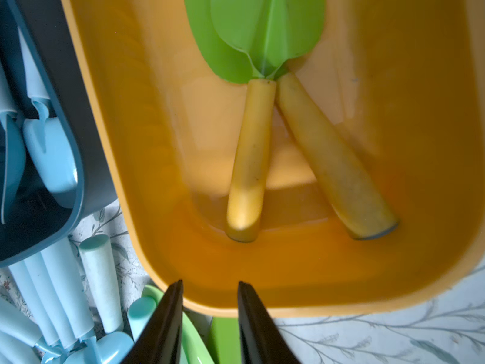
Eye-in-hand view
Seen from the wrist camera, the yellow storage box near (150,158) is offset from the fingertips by 4.5 cm left.
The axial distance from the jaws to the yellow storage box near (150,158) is 7.2 cm.
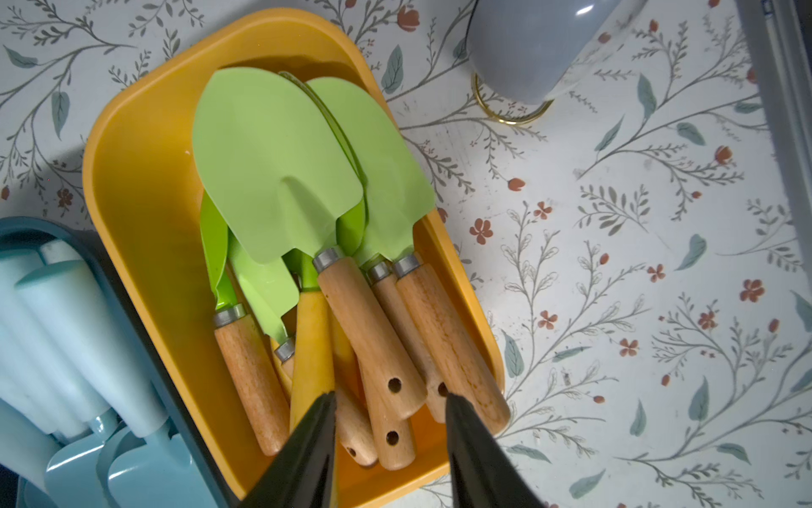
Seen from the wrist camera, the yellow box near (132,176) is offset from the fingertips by 15.5 cm left.
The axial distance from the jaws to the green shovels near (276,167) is 10.1 cm.
